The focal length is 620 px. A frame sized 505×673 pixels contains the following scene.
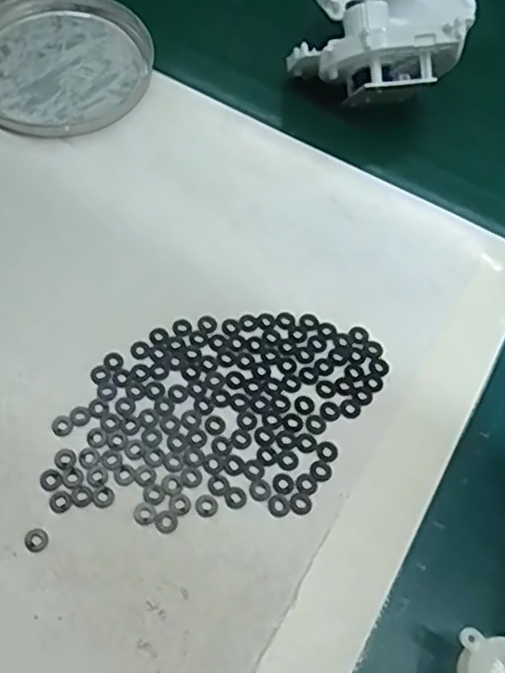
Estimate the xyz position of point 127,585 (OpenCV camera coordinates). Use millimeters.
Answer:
(-58, 113, 273)

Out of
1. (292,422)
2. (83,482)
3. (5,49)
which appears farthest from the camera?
(5,49)

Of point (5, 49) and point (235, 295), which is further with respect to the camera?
point (5, 49)

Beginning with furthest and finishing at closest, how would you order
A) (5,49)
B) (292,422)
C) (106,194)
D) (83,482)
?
(5,49) > (106,194) > (292,422) > (83,482)

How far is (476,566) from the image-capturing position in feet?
1.02

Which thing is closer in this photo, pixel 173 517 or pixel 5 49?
pixel 173 517

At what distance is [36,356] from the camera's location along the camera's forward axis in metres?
0.32

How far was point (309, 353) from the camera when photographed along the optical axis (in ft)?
1.14

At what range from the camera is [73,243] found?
0.34 m

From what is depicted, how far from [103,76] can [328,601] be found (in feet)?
1.17

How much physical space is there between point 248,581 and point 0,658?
0.373ft

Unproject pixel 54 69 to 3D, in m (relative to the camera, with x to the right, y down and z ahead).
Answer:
(-0.140, -0.187, 0.419)

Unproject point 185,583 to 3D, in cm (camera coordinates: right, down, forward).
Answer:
(-3.2, 11.3, 28.1)

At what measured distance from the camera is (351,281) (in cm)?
37.0

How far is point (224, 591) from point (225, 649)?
24 mm

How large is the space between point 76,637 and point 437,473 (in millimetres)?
190

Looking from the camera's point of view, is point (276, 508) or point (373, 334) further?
point (373, 334)

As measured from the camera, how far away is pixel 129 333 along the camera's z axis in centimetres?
33.0

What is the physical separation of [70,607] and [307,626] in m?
0.11

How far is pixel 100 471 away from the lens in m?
0.30

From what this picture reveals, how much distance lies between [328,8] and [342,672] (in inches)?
15.94

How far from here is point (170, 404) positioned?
318 millimetres

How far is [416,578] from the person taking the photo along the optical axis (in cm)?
30.1
